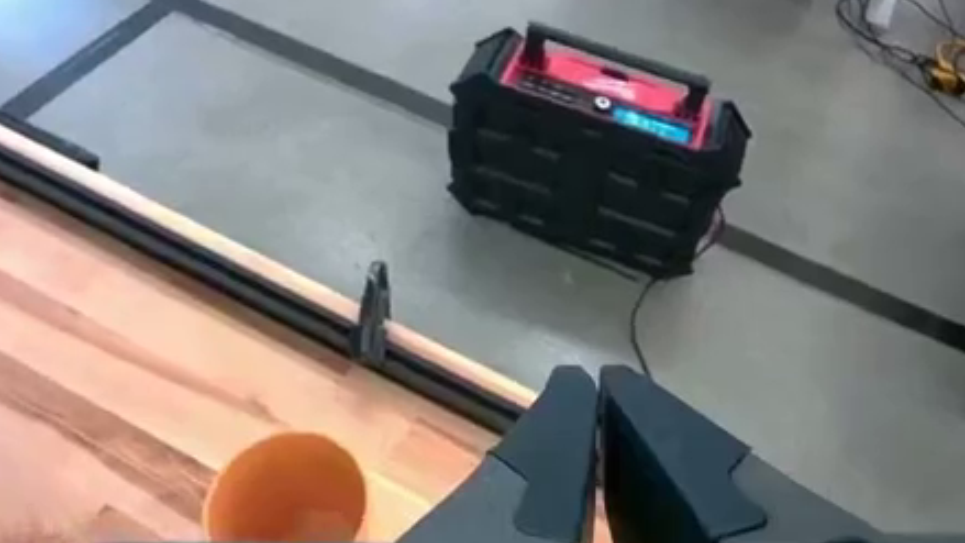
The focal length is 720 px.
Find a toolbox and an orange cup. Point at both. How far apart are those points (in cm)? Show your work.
Toolbox: at (599, 148), depth ≈ 129.7 cm
Orange cup: at (284, 497), depth ≈ 39.0 cm
Gap in the image plane ≈ 42.4 cm
Depth gap = 129.7 - 39.0 = 90.7 cm
Straight-line distance = √(gap in the image plane² + depth gap²) = √(42.4² + 90.7²) = 100.1 cm
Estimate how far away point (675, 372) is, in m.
1.421
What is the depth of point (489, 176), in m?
1.450
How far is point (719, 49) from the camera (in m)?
2.024
